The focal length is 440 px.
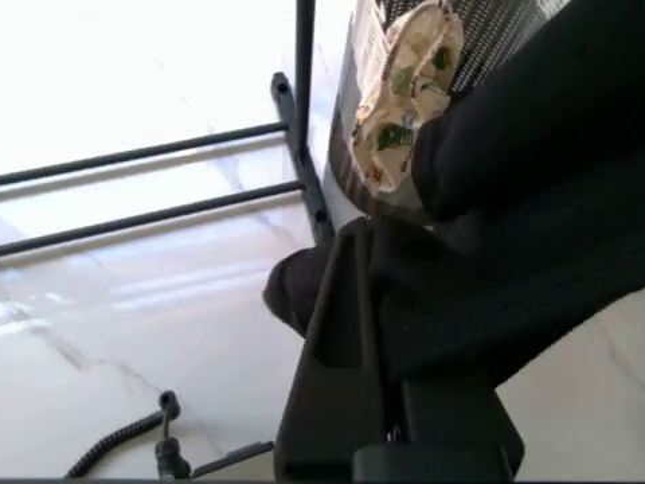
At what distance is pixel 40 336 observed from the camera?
0.74 metres

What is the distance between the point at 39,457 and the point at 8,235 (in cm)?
38.9

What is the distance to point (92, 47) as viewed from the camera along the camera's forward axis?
0.98 metres

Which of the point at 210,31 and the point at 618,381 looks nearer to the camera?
the point at 618,381

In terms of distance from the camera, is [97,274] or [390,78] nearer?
[390,78]

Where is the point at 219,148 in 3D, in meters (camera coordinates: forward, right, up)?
(0.907, -0.212, 0.192)

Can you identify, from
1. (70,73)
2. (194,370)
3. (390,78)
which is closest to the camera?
(390,78)

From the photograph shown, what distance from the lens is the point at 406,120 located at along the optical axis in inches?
16.47

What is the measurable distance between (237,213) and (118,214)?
0.721 ft

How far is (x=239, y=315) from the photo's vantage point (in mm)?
781

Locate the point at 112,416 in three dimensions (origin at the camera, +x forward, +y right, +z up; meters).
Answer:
(0.699, -0.335, -0.277)

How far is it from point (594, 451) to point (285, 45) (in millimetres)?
1040

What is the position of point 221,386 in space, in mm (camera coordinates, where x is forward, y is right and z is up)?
(731, -169, -241)

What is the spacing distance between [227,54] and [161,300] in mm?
582

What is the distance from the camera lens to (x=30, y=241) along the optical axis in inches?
30.94

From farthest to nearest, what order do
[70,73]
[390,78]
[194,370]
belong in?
1. [70,73]
2. [194,370]
3. [390,78]

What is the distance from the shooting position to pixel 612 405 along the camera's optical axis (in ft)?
2.56

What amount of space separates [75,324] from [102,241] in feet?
0.51

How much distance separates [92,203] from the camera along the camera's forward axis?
0.84 metres

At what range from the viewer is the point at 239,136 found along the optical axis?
2.947ft

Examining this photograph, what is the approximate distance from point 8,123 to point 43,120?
0.06 m

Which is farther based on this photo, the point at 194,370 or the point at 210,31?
the point at 210,31

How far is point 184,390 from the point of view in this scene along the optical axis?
0.72 m
